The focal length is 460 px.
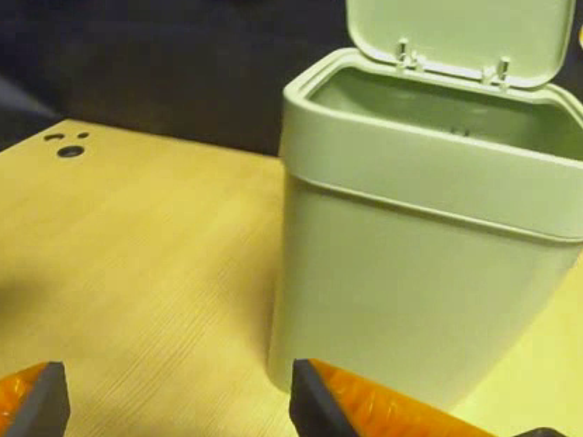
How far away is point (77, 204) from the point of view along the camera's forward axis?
0.580 meters

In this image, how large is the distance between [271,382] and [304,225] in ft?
0.588

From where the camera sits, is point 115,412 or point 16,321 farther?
point 16,321

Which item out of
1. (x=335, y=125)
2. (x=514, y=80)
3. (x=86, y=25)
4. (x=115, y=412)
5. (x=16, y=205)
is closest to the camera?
(x=335, y=125)

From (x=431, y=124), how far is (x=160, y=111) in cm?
50.9

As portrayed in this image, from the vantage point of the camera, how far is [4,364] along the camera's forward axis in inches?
12.78

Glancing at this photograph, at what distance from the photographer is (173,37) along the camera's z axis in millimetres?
625

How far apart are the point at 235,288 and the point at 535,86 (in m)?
0.365

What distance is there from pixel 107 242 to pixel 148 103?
13.85 inches

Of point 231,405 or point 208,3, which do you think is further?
point 208,3

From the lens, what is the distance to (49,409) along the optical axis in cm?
11.4

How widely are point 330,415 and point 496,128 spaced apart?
35.4 cm

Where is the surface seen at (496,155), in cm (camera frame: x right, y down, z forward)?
(9.8, -3.0, 19.5)

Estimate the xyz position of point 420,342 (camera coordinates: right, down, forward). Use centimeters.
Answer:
(8.9, 9.2, 28.2)

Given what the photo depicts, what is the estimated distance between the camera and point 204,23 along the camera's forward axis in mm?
595

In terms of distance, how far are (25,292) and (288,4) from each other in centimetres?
51.8

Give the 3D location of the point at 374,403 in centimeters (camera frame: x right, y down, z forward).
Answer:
(2.8, 6.2, 12.3)

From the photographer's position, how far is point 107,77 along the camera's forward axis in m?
0.712

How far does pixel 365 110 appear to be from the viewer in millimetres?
415

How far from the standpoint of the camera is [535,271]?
221mm

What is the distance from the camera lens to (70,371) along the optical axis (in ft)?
1.103

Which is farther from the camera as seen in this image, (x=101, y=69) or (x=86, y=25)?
(x=101, y=69)

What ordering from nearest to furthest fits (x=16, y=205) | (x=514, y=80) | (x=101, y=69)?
(x=514, y=80), (x=16, y=205), (x=101, y=69)
